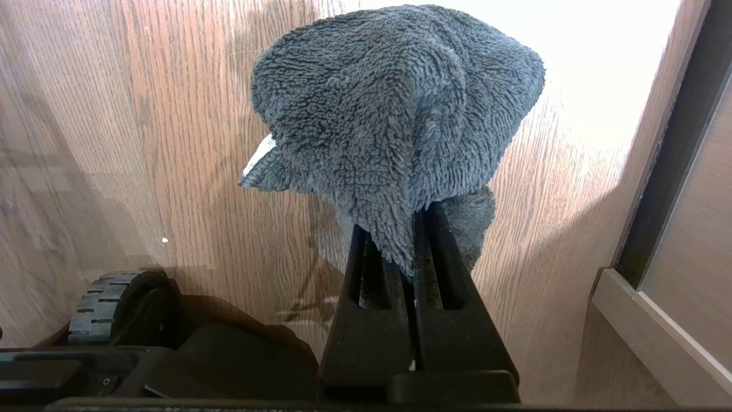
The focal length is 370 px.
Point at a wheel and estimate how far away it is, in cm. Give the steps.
Pixel: (128, 301)
Endpoints: (77, 307), (174, 308)
Apparent span = √((174 − 77)² + (308 − 307)²) = 97 px
True span ≈ 12.5 cm
Depth = focal length × true span ÷ apparent span = 370 × 12.5 ÷ 97 = 47.7 cm
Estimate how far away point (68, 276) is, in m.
0.56
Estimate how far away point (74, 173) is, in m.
0.49
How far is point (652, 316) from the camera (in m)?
0.53
